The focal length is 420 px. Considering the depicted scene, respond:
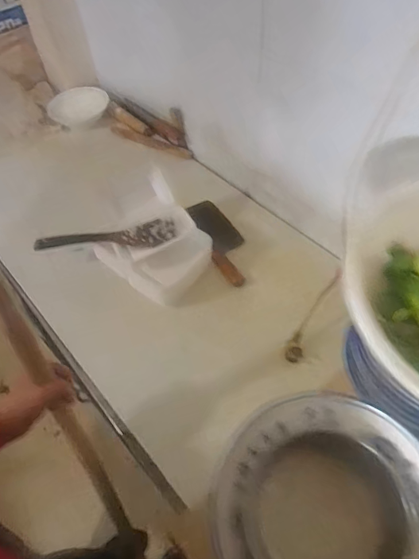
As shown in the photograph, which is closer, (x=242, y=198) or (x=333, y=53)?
(x=333, y=53)

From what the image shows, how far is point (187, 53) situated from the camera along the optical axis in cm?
171.2

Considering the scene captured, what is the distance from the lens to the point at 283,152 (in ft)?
3.540

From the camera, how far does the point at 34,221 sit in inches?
47.62

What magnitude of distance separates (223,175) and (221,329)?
0.484m

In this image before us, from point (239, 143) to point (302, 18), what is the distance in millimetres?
339

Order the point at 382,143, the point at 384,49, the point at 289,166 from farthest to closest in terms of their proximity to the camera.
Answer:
the point at 289,166 → the point at 384,49 → the point at 382,143

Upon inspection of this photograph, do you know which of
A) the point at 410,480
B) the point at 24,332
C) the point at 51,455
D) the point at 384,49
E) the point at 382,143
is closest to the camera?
the point at 410,480

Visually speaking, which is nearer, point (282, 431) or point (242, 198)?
point (282, 431)

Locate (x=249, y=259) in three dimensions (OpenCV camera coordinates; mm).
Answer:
(96, -49, 1010)

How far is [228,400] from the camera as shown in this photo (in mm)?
835

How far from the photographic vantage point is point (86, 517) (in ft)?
4.850

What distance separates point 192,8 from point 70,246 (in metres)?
1.068

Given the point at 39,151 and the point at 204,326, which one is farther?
the point at 39,151

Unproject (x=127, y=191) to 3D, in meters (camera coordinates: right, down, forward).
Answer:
(-0.235, -0.251, 1.186)

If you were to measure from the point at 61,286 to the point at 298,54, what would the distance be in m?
0.759

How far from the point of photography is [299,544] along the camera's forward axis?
1.411 feet

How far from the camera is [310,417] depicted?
18.44 inches

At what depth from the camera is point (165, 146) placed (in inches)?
49.20

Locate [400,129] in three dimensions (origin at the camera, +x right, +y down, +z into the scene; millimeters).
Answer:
(314, -245, 685)

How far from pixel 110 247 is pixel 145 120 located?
1.755ft

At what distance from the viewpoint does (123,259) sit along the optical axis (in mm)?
888

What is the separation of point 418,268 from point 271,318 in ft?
1.251
